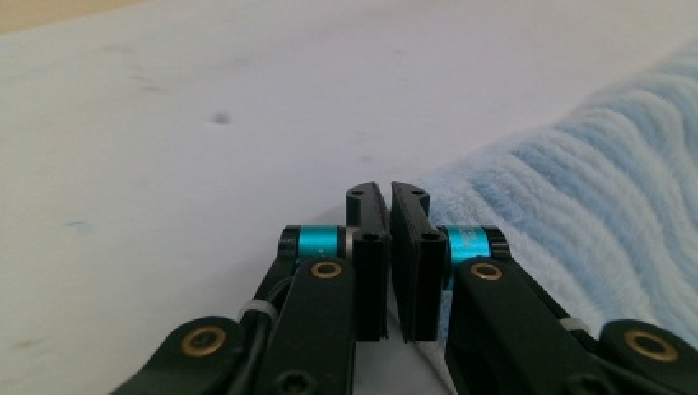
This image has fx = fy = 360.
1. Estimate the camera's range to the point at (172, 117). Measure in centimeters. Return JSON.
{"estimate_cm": 13.7}
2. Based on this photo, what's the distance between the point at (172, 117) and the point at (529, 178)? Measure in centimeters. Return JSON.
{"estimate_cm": 13.0}
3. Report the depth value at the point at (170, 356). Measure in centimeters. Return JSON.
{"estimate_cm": 5.3}
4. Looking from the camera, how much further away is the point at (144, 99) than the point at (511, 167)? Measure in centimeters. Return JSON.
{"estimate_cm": 2.7}
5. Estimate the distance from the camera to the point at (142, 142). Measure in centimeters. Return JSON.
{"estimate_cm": 13.0}
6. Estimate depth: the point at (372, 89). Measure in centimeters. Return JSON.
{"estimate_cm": 14.8}
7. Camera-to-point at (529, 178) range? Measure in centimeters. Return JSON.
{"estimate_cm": 11.2}
